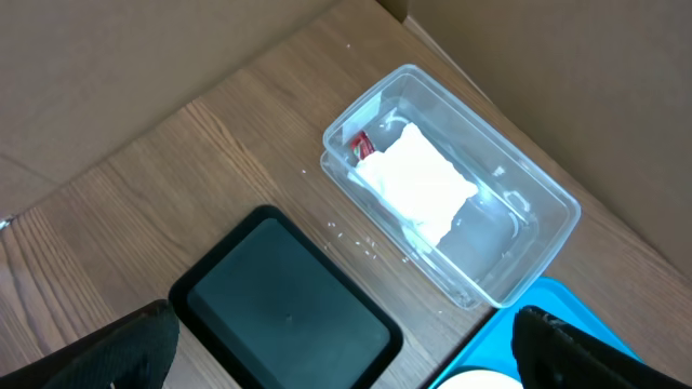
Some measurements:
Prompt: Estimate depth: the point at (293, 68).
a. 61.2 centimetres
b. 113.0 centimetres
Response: a.

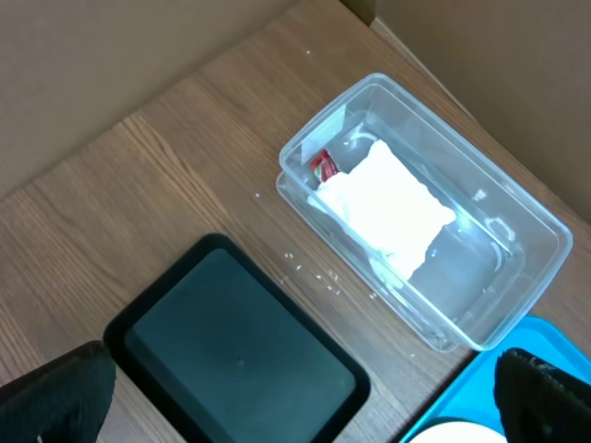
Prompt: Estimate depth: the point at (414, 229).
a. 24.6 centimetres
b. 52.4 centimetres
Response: b.

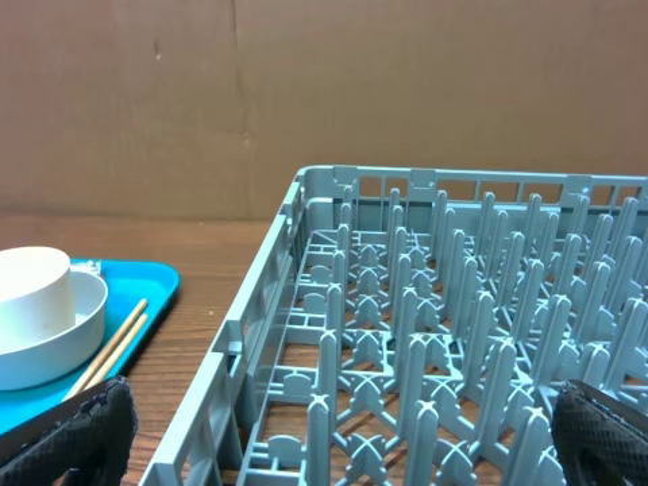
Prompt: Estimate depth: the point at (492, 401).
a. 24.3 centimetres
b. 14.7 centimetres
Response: a.

